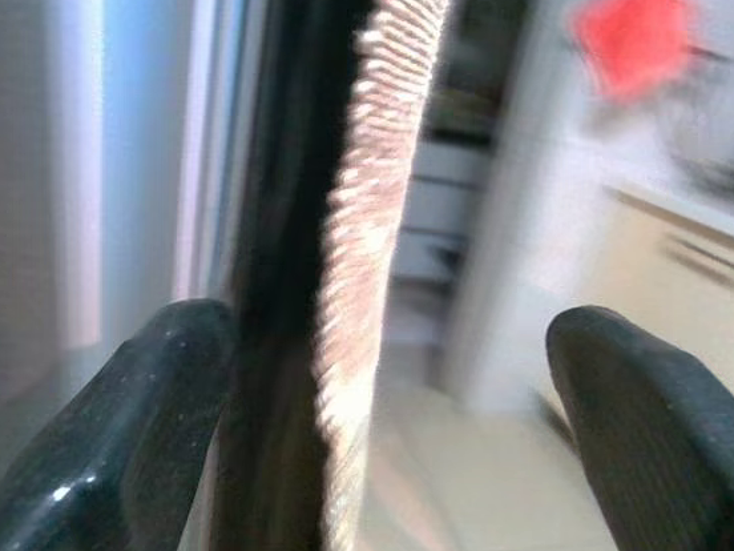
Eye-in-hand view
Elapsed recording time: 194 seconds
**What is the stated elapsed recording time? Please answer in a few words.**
194 seconds

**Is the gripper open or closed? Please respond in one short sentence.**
The gripper is open.

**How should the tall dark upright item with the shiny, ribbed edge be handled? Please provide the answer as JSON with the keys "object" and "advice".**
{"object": "tall dark upright item with a shiny, ribbed edge", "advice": "Approach slowly, make contact gently and avoid scraping the ribbed edge."}

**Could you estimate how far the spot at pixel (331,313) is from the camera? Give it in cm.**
8.7 centimeters

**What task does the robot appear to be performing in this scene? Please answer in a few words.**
Possibly opening or closing a door

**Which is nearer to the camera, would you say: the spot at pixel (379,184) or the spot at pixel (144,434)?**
the spot at pixel (144,434)

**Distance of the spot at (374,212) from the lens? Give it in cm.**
8.9 centimeters

